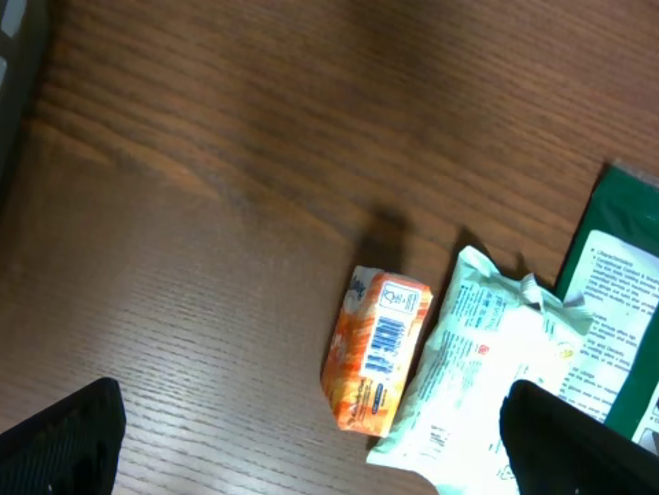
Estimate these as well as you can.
### how far to the small orange box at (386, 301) from the fingertips
Measure in mm. Digits only.
114

### which way to nudge the arm for the pale green pouch, left or right
right

### Given the gripper's current pointing direction, how far ahead of the fingertips is the pale green pouch in mm? Digits only.
118

